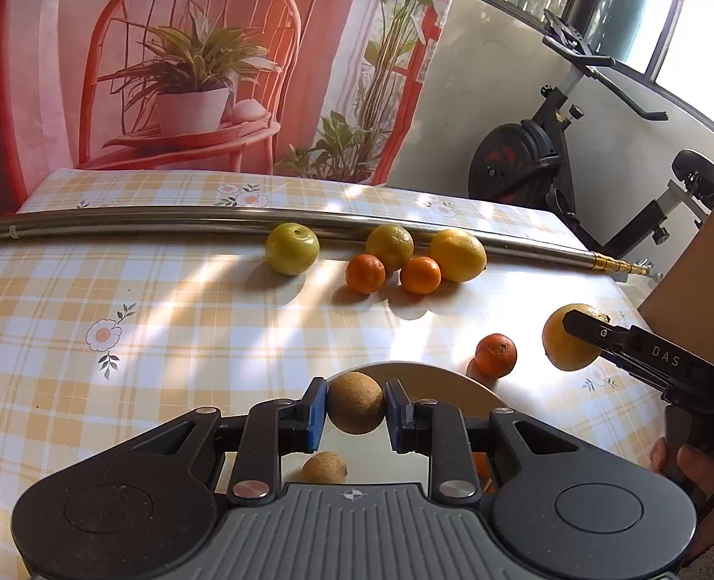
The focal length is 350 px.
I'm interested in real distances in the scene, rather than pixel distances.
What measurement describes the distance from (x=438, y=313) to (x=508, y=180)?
3.638ft

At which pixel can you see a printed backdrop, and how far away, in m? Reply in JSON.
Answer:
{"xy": [197, 81], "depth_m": 0.467}

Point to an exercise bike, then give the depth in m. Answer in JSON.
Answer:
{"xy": [548, 155], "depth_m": 1.029}

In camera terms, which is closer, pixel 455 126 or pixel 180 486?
pixel 180 486

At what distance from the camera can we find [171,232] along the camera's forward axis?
0.30 m

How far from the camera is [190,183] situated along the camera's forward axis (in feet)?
1.26

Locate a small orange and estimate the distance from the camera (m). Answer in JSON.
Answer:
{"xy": [496, 355], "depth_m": 0.267}

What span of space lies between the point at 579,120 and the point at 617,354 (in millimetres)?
1400

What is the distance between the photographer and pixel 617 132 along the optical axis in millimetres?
986

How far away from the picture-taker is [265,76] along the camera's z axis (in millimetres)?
567

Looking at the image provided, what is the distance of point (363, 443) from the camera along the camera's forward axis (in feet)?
0.69

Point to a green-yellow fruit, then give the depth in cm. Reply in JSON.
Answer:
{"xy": [293, 249], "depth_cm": 28.5}

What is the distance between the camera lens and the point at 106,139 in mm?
418

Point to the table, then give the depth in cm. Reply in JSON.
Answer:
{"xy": [173, 324], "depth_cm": 24.0}

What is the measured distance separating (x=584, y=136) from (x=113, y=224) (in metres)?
1.54

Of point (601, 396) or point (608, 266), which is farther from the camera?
point (608, 266)

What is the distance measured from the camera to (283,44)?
535mm

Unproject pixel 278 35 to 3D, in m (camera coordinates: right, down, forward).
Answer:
(-0.144, -0.475, 0.512)

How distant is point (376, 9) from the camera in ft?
1.99

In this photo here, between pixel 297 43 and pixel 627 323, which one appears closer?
pixel 627 323

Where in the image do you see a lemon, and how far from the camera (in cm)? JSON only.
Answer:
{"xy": [457, 255], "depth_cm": 33.5}

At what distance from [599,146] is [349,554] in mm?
1542

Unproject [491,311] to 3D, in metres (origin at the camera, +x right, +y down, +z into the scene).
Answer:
(0.140, 0.021, 0.348)
